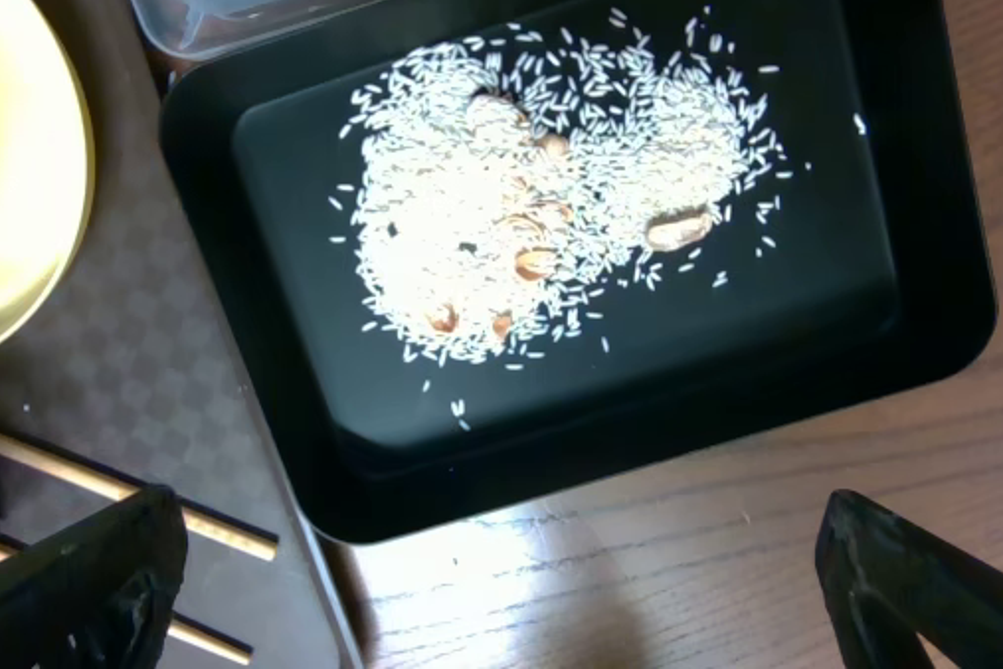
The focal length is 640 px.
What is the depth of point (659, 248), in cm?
26.6
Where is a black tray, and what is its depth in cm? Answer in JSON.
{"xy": [851, 315], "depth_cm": 27.2}
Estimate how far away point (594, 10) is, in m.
0.251
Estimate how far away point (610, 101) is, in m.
0.256
